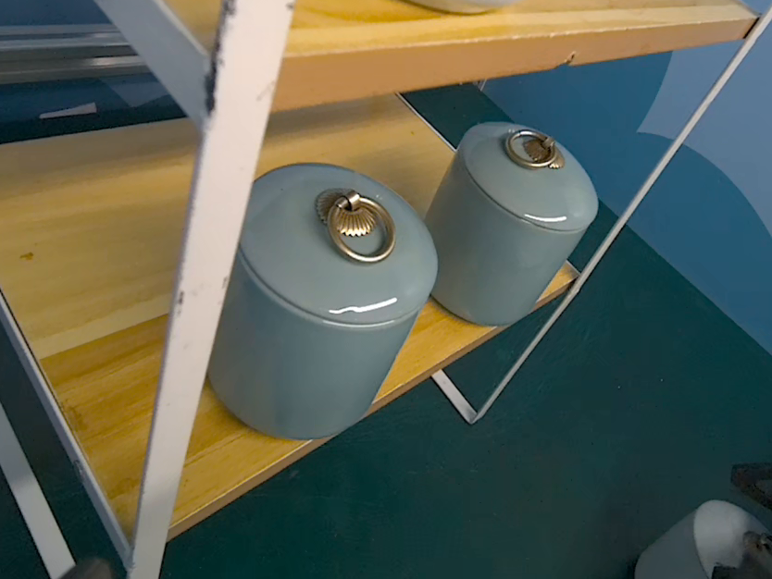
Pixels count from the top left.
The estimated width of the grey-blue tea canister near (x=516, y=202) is 7 centimeters.
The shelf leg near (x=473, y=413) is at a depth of 48 centimeters.
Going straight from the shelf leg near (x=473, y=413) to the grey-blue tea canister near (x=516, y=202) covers 25 centimeters.
